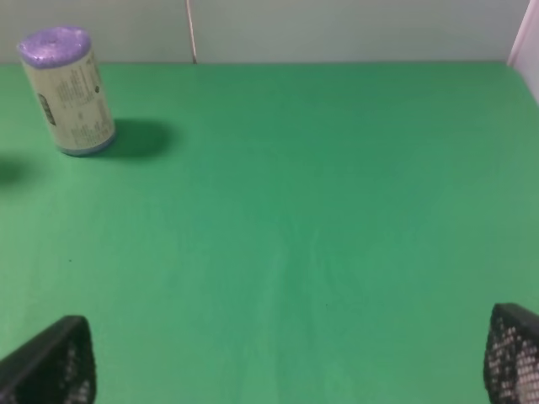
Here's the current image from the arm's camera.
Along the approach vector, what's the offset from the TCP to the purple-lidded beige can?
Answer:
around 352 mm
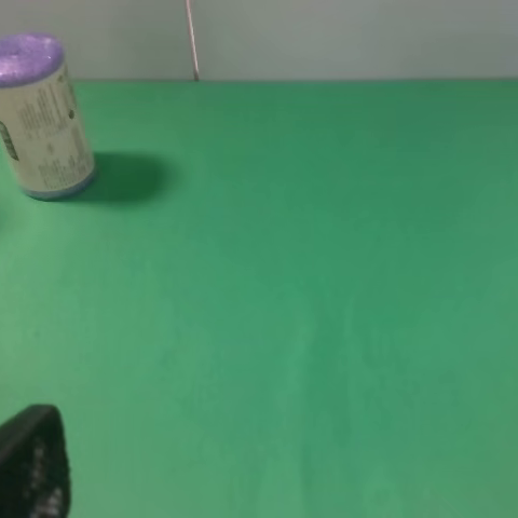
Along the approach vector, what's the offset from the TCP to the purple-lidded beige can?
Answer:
around 353 mm
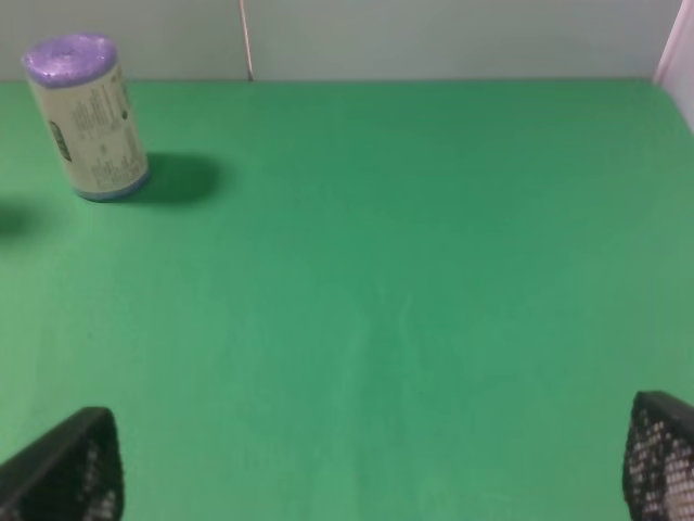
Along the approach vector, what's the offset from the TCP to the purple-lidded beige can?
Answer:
around 353 mm
